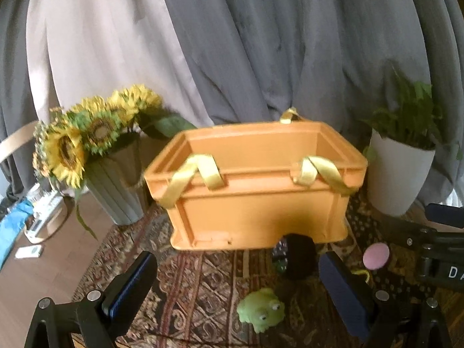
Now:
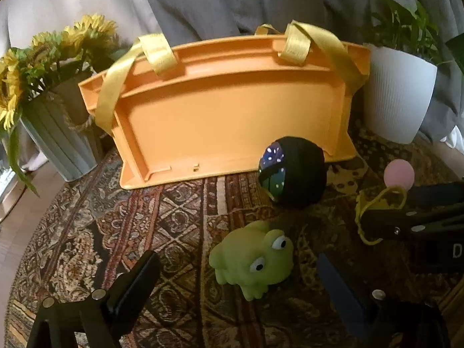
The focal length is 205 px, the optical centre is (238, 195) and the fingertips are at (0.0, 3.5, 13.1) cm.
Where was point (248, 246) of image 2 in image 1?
[259, 304]
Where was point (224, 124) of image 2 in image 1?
[252, 217]
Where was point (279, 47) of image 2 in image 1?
[295, 174]
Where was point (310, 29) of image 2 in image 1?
[317, 163]
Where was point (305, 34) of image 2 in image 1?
[313, 166]
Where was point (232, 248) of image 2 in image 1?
[250, 303]
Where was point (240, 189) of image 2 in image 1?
[259, 260]
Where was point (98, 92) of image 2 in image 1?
[161, 186]
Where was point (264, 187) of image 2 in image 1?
[274, 266]
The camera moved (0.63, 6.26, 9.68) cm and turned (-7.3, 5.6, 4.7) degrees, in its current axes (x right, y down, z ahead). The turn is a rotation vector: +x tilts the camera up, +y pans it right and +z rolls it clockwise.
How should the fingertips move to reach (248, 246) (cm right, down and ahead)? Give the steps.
Same point in image 1: (259, 304)
Lens distortion: too large to triangulate
Estimated depth ~ 11.5 cm
Right of the camera = (x - centre x) * depth / focal length = (248 - 238) * 11.5 / 205 = 0.6 cm
Down from the camera = (y - centre y) * depth / focal length = (246 - 195) * 11.5 / 205 = 2.9 cm
From the fingertips = (right, down, depth) - fingertips = (0.6, 2.9, 11.5) - (0.0, 3.5, 13.1) = (0.6, -0.6, -1.6) cm
If I closed now, would that point be between the fingertips? yes
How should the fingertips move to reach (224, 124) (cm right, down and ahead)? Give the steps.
Same point in image 1: (252, 217)
Lens distortion: small
With the camera's turn undone = (252, 217) rotated by (7.3, -5.6, -4.7) degrees = (233, 190)
Disparity in y = 190 - 124 = 66 px
Pixels from centre = 190 - 195 = -5 px
Depth = (focal length * move down - pixels from centre * move ahead) / disparity = (205 * 6.26 - (-5) * 9.68) / 66 = (1283.3 - (-48.4)) / 66 = 1331.7 / 66 = 20.2 cm
Right of the camera ~ -1.4 cm
Down from the camera ~ -7.3 cm
From the fingertips = (right, down, depth) - fingertips = (-1.4, -7.3, 20.2) - (0.0, 3.5, 13.1) = (-1.4, -10.8, 7.1) cm
If I closed now, would that point be between the fingertips? no
